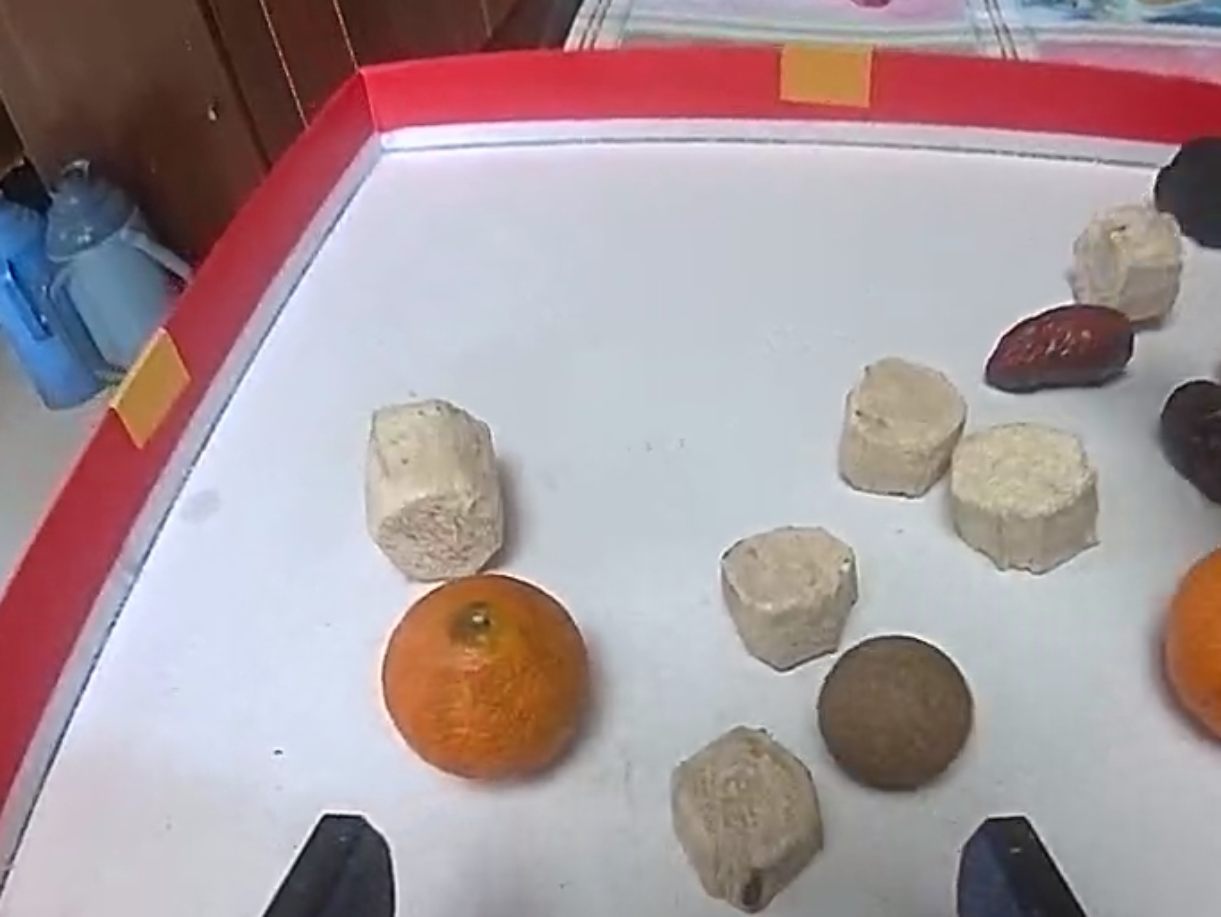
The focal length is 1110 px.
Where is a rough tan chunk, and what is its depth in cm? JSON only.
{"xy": [434, 470], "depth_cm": 18.2}
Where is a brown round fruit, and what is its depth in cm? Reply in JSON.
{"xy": [890, 704], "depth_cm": 15.5}
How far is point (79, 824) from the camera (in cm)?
17.0
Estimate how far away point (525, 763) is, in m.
0.16
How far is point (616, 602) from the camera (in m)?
0.19
